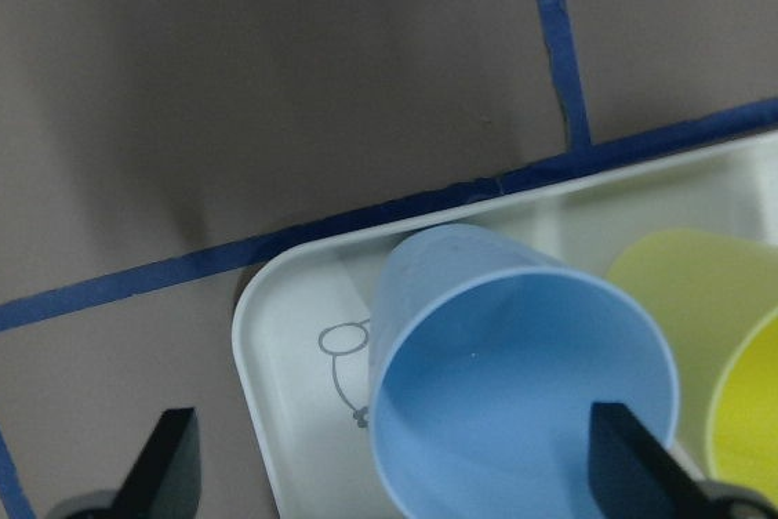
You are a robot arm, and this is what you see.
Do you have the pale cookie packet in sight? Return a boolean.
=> False
